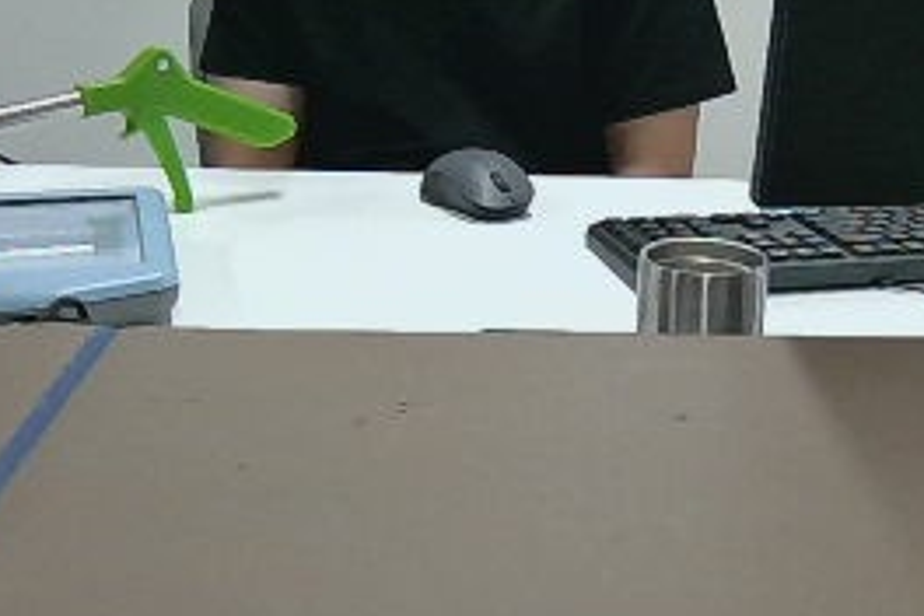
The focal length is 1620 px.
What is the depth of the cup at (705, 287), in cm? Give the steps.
Real size ≈ 5.6 cm
Edges: (635, 287), (764, 287)
Size in the image = 764 − 635 = 129 px
Depth = focal length × real size ÷ size in the image = 1620 × 5.6 ÷ 129 = 70.3 cm
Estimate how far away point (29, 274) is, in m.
0.94
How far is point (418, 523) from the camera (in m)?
0.49
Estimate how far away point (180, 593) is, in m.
0.45
